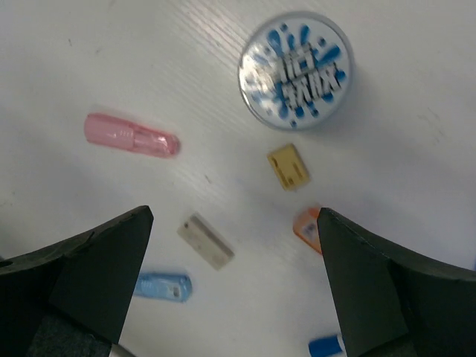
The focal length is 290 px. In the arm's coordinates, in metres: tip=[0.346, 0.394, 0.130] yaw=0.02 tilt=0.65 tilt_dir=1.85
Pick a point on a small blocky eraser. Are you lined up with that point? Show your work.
Small blocky eraser: pixel (286, 163)
Going straight down, the gripper lands at: (262, 169)
Offset right in the picture: about 0.021 m
Offset up in the picture: about 0.009 m
Picture right, in the arm's axes = (cos(yaw), sin(yaw)) = (cos(0.02), sin(0.02)) = (1.000, 0.020)
Picture up, in the arm's axes = (-sin(yaw), cos(yaw)) = (-0.020, 1.000)
Move = offset right * picture right + offset up * picture up = 0.021 * (1.000, 0.020) + 0.009 * (-0.020, 1.000) = (0.021, 0.009) m
Target = tip + move = (0.346, 0.394) + (0.021, 0.009) = (0.367, 0.403) m
Length of the move = sqrt(0.021^2 + 0.009^2) = 0.023 m
Lined up (within 0.02 m)? 0.023 >= 0.02, so no
